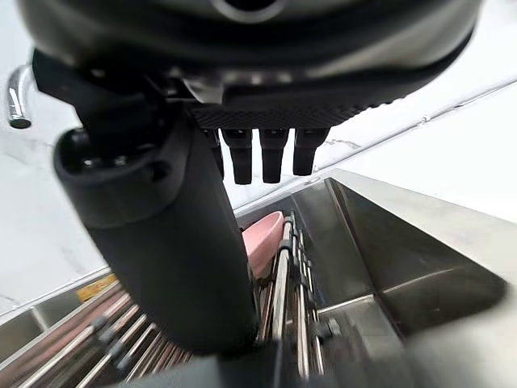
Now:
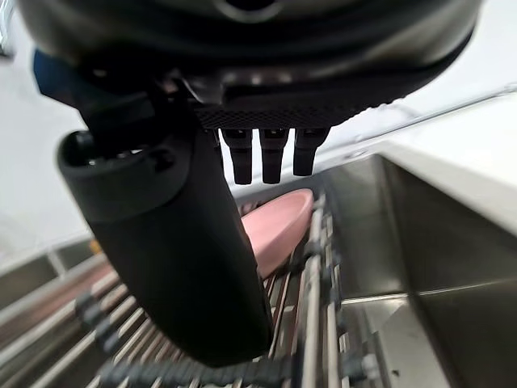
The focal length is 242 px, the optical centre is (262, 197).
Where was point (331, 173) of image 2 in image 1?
[296, 197]
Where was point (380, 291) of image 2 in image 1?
[350, 295]
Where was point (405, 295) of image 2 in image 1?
[371, 295]
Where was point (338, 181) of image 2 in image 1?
[302, 203]
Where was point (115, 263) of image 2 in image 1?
on the gripper
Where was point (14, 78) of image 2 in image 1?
[2, 142]
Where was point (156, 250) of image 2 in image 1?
on the gripper
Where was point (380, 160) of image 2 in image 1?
[331, 183]
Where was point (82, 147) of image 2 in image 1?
on the gripper
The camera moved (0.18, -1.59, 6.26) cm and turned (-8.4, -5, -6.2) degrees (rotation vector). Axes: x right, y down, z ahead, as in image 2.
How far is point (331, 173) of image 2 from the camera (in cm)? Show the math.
Same point in image 1: (296, 197)
Lens distortion: small
Corrected for the turn = (296, 197) rotated by (8.4, 5, 6.2) degrees = (320, 166)
Disparity in x = 320 − 331 = -11 px
Pixels from centre = 320 − 262 = 58 px
Depth = (focal length × move right − pixels from centre × move ahead) / disparity = (242 × 0.18 − 58 × 6.26) / (-11) = (43.56 − 363.08) / (-11) = -319.52 / (-11) = 29.0 cm
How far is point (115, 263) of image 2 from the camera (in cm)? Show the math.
Same point in image 1: it moves with the camera, so can't triangulate
Depth by eye ≈ 5.8 cm
